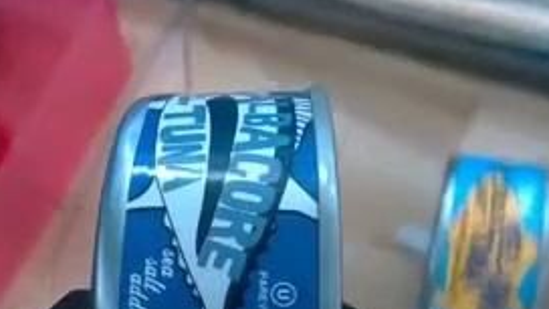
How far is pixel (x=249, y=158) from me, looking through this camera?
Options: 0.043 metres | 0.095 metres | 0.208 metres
0.095 metres

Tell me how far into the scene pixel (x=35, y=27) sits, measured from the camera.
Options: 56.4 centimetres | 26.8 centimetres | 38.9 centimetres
38.9 centimetres

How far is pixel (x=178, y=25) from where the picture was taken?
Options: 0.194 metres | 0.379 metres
0.379 metres

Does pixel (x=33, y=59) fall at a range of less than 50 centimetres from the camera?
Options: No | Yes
Yes

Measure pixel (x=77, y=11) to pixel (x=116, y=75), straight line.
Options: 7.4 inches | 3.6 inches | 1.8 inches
1.8 inches

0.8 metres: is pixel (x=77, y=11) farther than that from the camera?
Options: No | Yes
No

